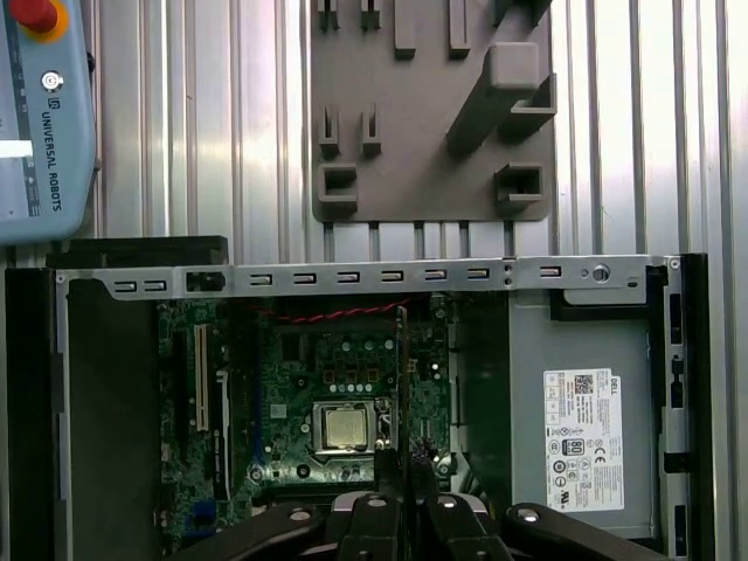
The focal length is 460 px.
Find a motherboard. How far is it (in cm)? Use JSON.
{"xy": [282, 400], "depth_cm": 38.7}
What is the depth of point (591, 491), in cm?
25.0
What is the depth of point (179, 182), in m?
0.399
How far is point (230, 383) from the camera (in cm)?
31.4
